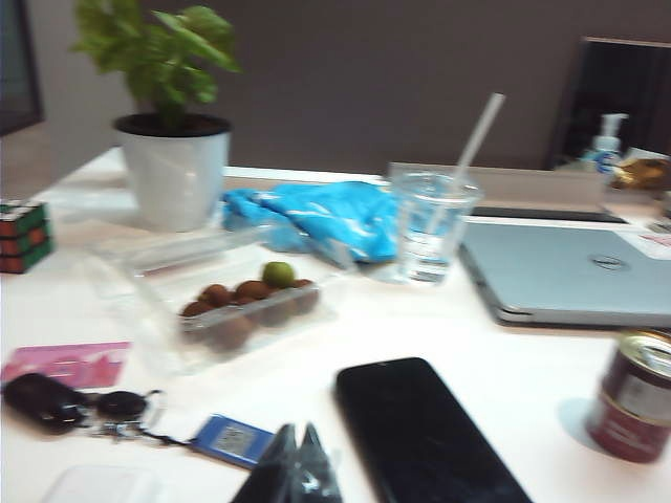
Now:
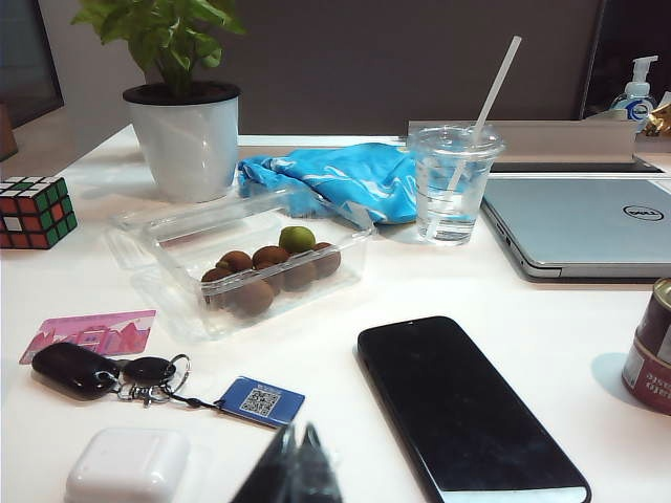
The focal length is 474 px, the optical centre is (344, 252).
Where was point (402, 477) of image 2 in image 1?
out of view
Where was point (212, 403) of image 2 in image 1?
[184, 442]
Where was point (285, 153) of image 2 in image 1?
[269, 187]
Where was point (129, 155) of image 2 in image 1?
[112, 180]
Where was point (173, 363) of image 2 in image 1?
[146, 398]
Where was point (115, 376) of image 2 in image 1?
[85, 411]
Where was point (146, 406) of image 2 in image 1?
[116, 442]
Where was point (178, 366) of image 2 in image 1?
[151, 401]
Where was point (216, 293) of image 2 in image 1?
[196, 329]
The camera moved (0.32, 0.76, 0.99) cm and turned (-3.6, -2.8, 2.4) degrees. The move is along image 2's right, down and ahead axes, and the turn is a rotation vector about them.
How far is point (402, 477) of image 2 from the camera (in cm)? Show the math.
In image 1: out of view, so can't triangulate
Depth ≈ 26.4 cm
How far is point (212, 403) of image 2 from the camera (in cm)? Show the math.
In image 1: (184, 442)
Lens distortion: small
Without the rotation = (184, 442) rotated by (3.6, 2.8, -2.4) degrees = (220, 412)
Parallax in y = 412 − 403 = 9 px, too small to triangulate
Depth ≈ 30.9 cm
